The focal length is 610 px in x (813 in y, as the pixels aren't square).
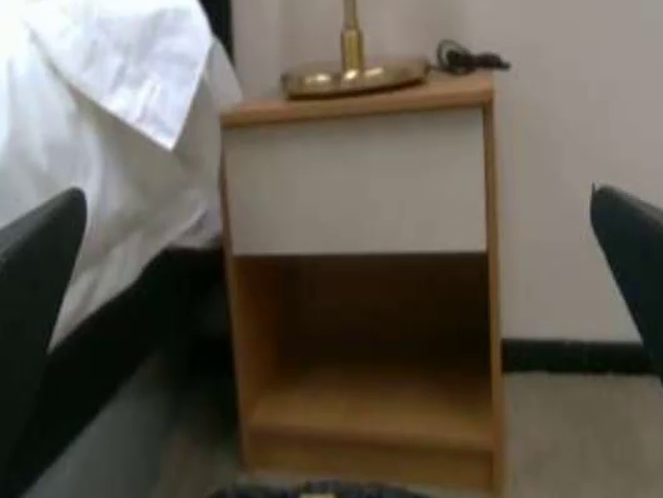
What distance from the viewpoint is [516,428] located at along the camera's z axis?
1.035 meters

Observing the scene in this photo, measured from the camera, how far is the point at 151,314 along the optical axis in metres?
0.864

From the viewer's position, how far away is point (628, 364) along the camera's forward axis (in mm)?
1135

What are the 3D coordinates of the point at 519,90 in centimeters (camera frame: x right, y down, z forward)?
(32.4, -20.8, 108.7)

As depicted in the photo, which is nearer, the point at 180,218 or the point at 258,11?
the point at 180,218

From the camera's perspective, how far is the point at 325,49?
3.759 ft

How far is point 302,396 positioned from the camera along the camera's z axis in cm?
102.9

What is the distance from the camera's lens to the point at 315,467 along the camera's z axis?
977 mm

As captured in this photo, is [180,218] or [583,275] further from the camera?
[583,275]

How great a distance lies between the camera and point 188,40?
2.059 ft

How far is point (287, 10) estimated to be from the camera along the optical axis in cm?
114.9

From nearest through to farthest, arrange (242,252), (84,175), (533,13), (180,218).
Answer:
(84,175), (180,218), (242,252), (533,13)

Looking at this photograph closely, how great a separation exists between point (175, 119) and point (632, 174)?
81.0 cm

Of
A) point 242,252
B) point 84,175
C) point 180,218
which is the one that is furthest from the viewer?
point 242,252

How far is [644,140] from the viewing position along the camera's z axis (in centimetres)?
105.8

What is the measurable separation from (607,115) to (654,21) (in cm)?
13.0

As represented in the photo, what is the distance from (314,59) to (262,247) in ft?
1.230

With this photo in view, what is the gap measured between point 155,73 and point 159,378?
500 mm

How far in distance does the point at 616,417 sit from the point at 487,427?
262mm

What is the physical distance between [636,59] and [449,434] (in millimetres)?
559

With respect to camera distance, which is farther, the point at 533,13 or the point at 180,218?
the point at 533,13

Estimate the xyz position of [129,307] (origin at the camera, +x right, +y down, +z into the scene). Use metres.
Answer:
(-0.265, 0.056, 0.788)

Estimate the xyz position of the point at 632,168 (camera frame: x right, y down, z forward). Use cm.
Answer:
(50.4, -10.4, 107.2)
